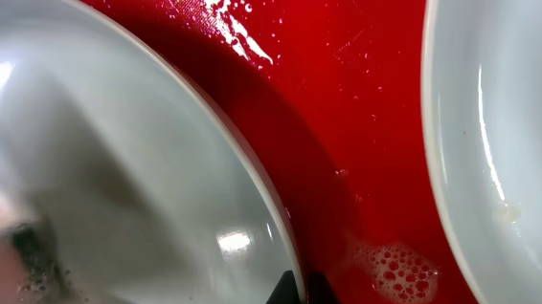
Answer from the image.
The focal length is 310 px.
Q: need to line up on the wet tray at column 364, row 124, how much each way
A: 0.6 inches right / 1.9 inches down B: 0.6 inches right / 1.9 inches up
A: B: 0.6 inches right / 1.9 inches up
